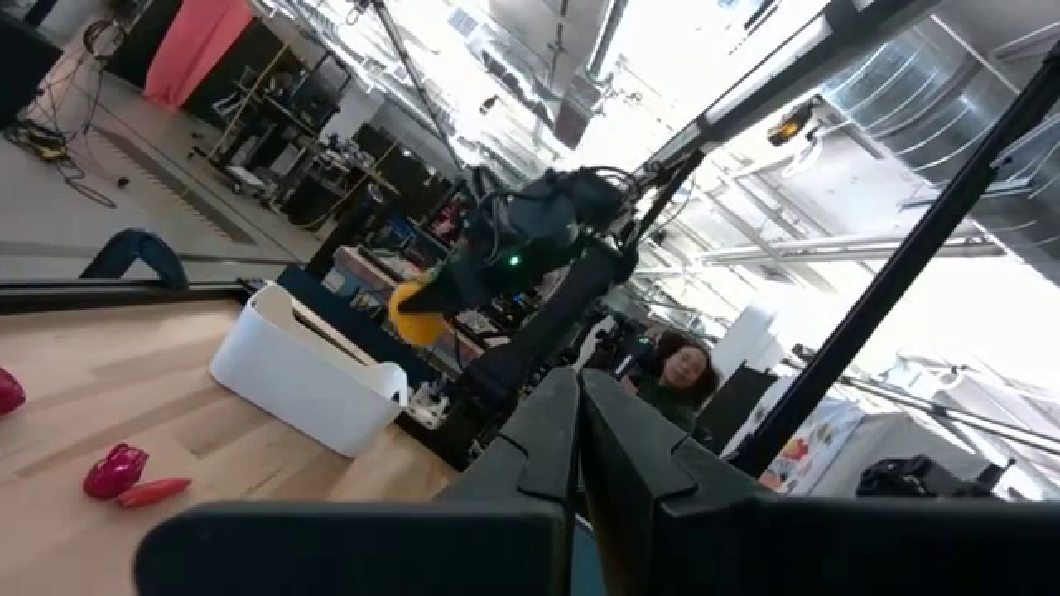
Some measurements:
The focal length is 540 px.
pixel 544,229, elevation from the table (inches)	13
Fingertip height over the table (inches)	10
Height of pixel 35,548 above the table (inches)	0
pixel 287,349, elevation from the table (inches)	3
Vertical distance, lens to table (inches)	11
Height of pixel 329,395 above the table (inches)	2
